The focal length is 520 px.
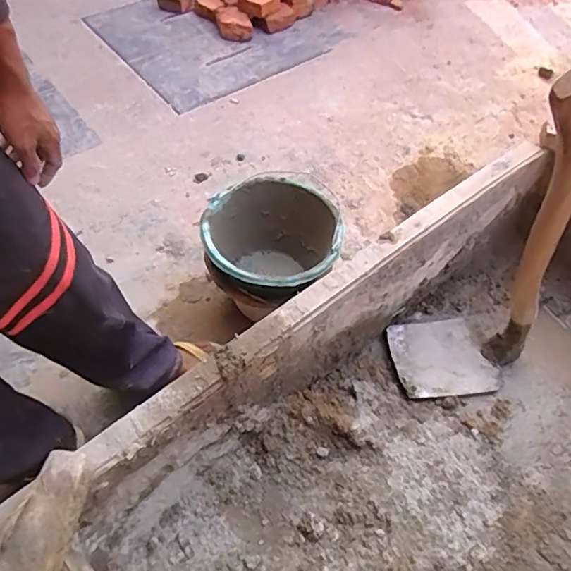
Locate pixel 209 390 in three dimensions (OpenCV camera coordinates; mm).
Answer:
(-105, 145, 713)

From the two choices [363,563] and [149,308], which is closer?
[363,563]

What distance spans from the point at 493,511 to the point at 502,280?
503 mm

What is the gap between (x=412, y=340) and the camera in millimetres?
1095

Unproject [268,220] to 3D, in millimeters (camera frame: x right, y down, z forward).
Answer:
(-37, -139, 1116)

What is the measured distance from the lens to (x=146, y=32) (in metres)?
1.75

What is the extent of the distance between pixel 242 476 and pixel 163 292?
45.7 cm

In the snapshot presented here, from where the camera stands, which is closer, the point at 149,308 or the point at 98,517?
the point at 98,517

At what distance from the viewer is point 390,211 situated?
1.34 meters

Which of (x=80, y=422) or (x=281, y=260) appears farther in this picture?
(x=281, y=260)

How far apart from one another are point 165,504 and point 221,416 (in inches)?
8.09

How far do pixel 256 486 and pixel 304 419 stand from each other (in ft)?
0.47

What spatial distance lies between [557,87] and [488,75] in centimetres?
140.5

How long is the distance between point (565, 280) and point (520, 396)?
337mm

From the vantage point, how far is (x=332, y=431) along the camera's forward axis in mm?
931

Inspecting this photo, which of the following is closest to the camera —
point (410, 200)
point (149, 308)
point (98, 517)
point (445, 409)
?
point (98, 517)

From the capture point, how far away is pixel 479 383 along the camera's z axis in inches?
41.86

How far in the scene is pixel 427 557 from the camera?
2.694 feet

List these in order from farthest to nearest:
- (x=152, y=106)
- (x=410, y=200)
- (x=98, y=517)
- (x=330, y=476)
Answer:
1. (x=152, y=106)
2. (x=410, y=200)
3. (x=330, y=476)
4. (x=98, y=517)

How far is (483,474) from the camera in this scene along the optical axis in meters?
0.97

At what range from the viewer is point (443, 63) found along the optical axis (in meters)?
1.73

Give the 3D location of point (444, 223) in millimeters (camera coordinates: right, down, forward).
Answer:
(288, -112, 935)

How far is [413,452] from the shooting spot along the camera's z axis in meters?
0.93
